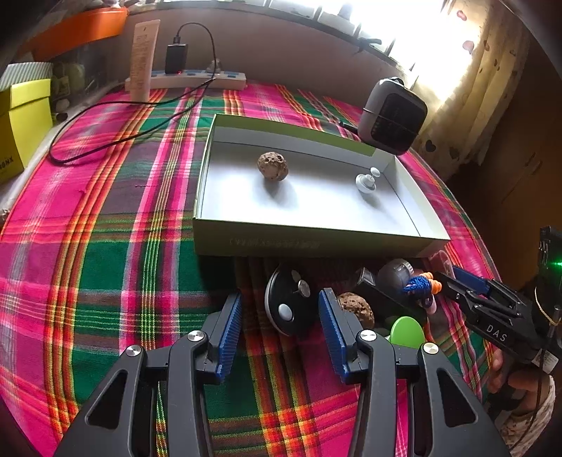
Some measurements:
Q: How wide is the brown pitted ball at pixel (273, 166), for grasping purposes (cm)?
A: The brown pitted ball at pixel (273, 166): about 2.3 cm.
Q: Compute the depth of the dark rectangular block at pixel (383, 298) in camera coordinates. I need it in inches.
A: Around 4.9 in.
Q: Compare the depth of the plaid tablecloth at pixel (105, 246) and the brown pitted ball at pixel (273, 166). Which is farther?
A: The brown pitted ball is further.
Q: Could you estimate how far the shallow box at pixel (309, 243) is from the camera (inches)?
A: Estimated at 5.4 in.
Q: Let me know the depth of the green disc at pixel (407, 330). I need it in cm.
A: That's 11.0 cm.
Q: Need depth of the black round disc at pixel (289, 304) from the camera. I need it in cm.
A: 11.1 cm from the camera.
